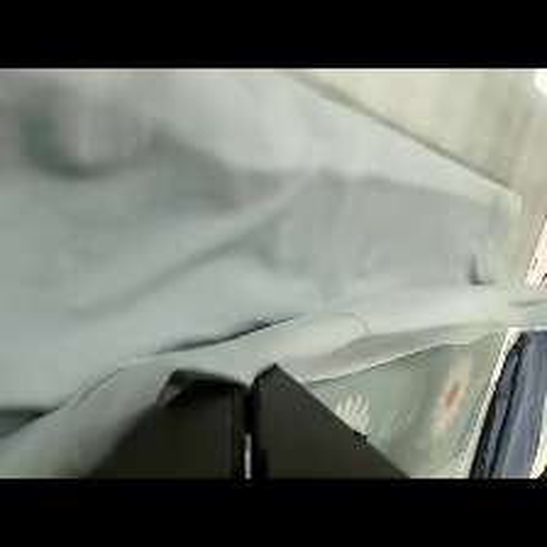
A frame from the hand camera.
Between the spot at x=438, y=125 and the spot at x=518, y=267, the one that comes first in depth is the spot at x=438, y=125.
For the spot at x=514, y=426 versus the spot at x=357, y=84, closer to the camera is the spot at x=357, y=84.
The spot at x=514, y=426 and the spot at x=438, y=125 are 71.2 centimetres apart.
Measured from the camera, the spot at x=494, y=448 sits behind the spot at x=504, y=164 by 40.2 centimetres.
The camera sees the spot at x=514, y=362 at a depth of 94.8 centimetres.
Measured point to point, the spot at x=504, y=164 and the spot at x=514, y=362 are 44.3 centimetres apart.
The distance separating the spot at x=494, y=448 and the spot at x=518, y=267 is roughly 39.8 centimetres.
